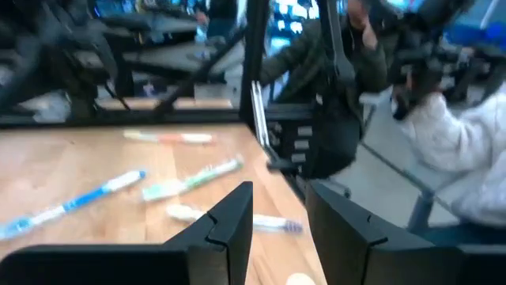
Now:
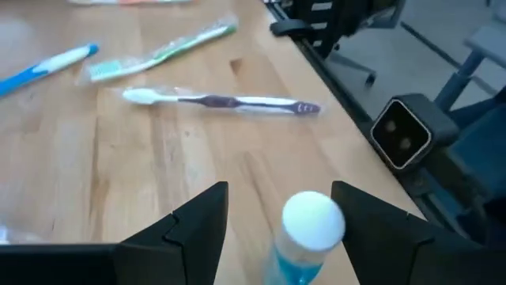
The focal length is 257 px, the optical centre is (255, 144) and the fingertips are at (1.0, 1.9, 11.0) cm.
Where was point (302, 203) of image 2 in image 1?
[296, 281]
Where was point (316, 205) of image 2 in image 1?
[303, 283]
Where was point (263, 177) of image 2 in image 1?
[265, 276]
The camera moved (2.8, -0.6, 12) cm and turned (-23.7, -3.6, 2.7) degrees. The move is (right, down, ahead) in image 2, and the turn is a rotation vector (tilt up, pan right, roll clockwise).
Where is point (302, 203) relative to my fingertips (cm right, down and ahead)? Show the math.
In image 1: (296, 281)
Lens distortion: small
Corrected for the turn = (296, 281) rotated by (23.7, 3.6, -2.7) degrees = (311, 162)
Shift in y = 162 - 203 = -41 px
Pixels from centre = 162 - 144 = 18 px
Depth = (focal length · move down - pixels from centre · move ahead) / shift = (257 · (-0.6) - 18 · 12) / (-41) = (-154.2 - 216) / (-41) = -370.2 / (-41) = 9.0 cm
Right of the camera = (x - centre x) · depth / focal length = (302 - 255) · 9.0 / 257 = 1.6 cm
Down from the camera = (y - centre y) · depth / focal length = (203 - 144) · 9.0 / 257 = 2.1 cm
Offset = (right, down, depth) - fingertips = (1.6, 2.1, 9.0) - (1.0, 1.9, 11.0) = (0.6, 0.2, -2.0) cm
Between the fingers? yes
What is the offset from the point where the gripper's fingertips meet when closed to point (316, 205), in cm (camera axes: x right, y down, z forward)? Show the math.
In image 1: (303, 283)
Lens distortion: small
Corrected for the turn = (303, 283) rotated by (23.7, 3.6, -2.7) degrees = (317, 164)
Shift in y = 164 - 205 = -41 px
Pixels from centre = 164 - 144 = 20 px
Depth = (focal length · move down - pixels from centre · move ahead) / shift = (257 · (-0.6) - 20 · 12) / (-41) = (-154.2 - 240) / (-41) = -394.2 / (-41) = 9.6 cm
Right of the camera = (x - centre x) · depth / focal length = (316 - 255) · 9.6 / 257 = 2.3 cm
Down from the camera = (y - centre y) · depth / focal length = (205 - 144) · 9.6 / 257 = 2.3 cm
Offset = (right, down, depth) - fingertips = (2.3, 2.3, 9.6) - (1.0, 1.9, 11.0) = (1.3, 0.4, -1.4) cm
Between the fingers? yes
